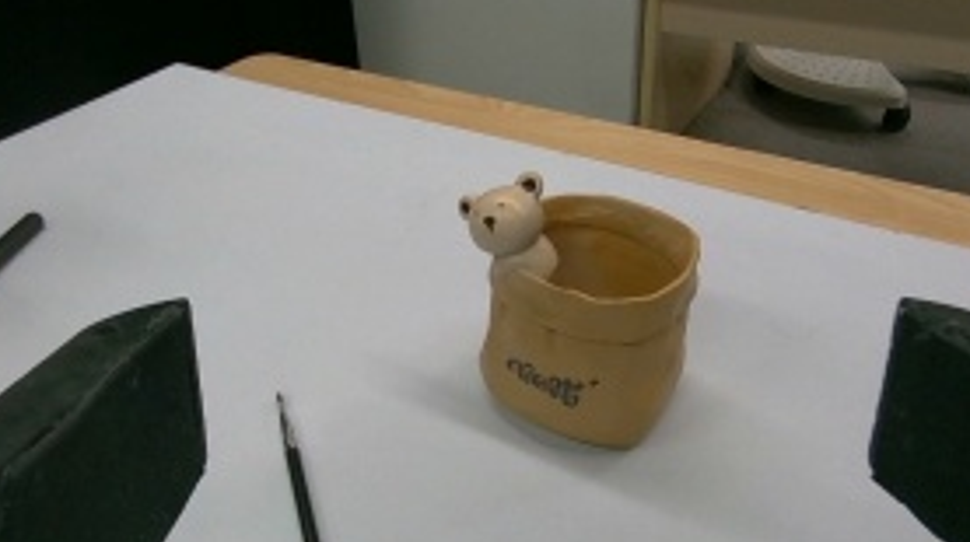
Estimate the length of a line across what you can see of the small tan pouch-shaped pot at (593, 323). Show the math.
Actual size: about 9.5 cm
Edges: (532, 421), (596, 196)
Apparent size = sqrt((596 - 532)^2 + (421 - 196)^2) = 234 px
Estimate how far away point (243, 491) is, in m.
0.299
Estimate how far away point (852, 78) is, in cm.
177.8
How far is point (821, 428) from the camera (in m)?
0.304
